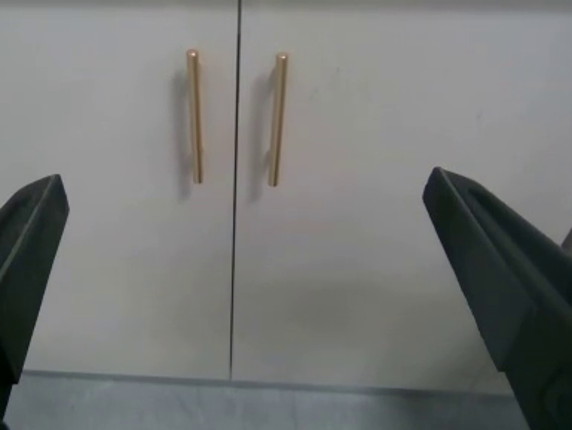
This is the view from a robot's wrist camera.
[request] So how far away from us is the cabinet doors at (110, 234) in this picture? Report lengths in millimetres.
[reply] 586 millimetres from the camera.
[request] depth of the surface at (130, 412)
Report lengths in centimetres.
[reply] Its depth is about 86.1 centimetres.
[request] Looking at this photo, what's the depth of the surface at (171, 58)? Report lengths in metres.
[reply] It's roughly 0.439 metres from the lens.
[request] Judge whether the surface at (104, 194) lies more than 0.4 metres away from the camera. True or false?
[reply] True
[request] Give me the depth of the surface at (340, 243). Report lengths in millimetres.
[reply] 626 millimetres or so.
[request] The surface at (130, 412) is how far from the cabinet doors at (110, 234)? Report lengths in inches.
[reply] About 17.6 inches, straight-line.
